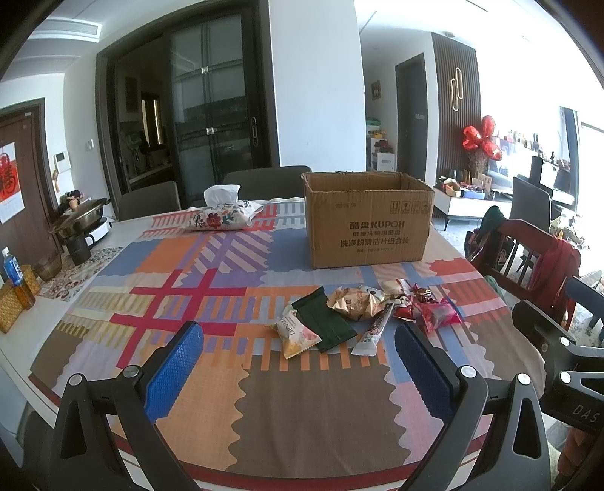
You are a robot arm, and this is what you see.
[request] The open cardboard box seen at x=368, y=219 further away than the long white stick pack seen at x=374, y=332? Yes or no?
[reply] Yes.
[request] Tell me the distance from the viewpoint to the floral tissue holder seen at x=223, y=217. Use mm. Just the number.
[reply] 601
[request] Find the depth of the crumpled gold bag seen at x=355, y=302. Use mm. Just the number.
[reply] 303
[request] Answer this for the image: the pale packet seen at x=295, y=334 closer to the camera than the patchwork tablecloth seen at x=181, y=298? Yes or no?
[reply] Yes.
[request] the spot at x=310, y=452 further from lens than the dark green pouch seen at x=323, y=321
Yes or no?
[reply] No.
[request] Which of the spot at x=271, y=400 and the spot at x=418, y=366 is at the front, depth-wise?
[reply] spot at x=418, y=366
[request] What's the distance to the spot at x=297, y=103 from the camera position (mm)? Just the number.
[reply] 1283
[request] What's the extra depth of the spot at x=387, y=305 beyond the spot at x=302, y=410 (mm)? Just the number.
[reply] 103
